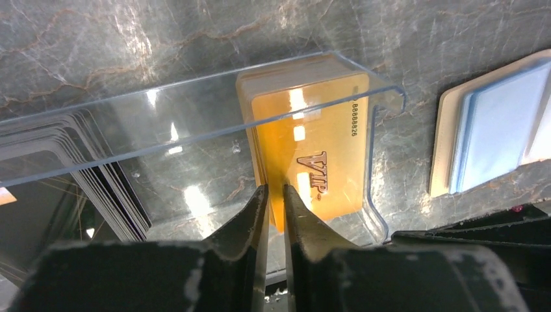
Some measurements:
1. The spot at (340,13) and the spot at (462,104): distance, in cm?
around 10.7cm
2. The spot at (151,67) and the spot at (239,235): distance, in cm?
around 10.0cm
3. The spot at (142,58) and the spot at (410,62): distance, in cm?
around 15.0cm
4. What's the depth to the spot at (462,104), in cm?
around 18.6cm
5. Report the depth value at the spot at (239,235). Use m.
around 0.084m
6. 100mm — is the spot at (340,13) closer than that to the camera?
nope
